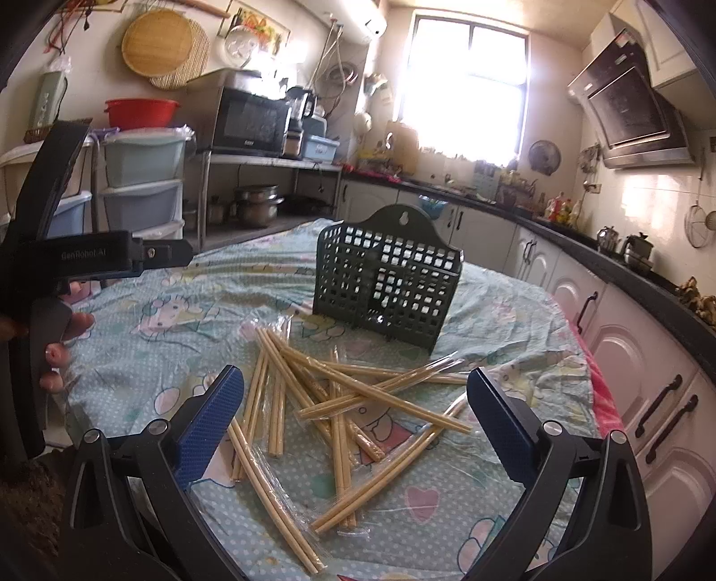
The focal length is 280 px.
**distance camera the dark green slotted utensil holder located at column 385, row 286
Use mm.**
approximately 334 mm

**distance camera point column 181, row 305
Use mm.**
approximately 330 mm

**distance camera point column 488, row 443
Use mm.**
approximately 207 mm

